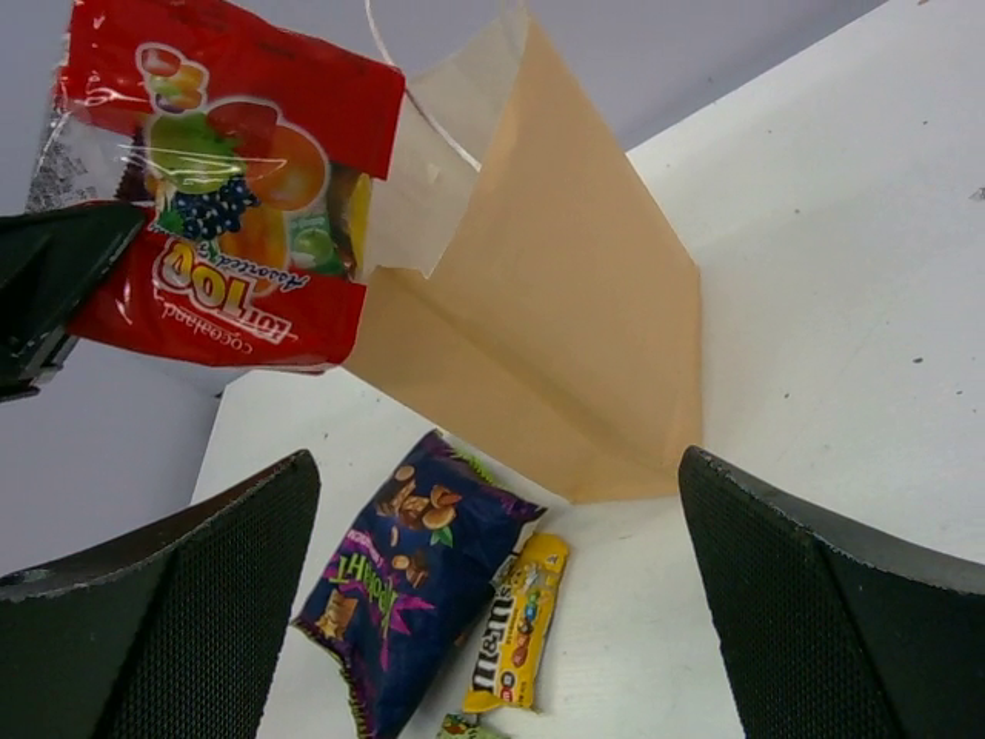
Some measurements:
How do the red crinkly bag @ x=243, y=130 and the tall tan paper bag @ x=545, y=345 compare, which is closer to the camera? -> The red crinkly bag.
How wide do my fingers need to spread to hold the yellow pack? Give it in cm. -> 4.5 cm.
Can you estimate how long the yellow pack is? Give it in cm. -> 12.6 cm.
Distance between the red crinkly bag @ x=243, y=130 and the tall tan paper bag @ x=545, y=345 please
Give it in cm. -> 17.2 cm.
